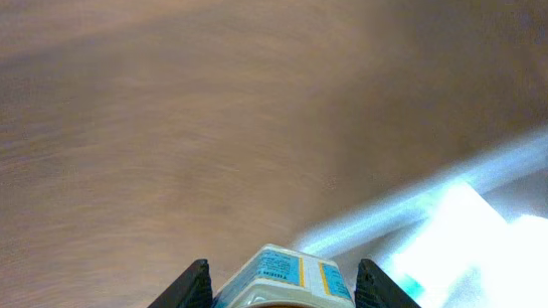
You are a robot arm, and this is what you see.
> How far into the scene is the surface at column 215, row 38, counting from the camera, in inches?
12.2 in
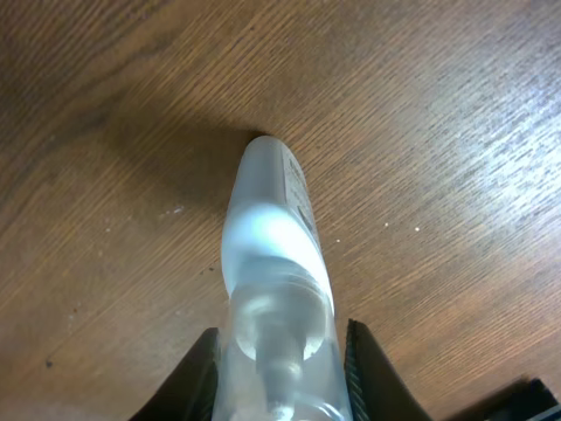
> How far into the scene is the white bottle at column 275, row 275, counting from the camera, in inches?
4.2 in
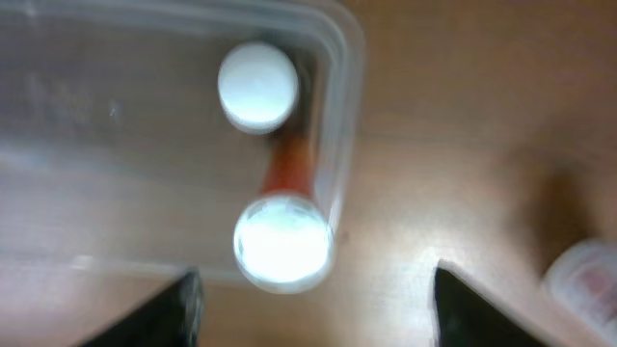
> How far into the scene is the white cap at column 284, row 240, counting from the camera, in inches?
4.7 in
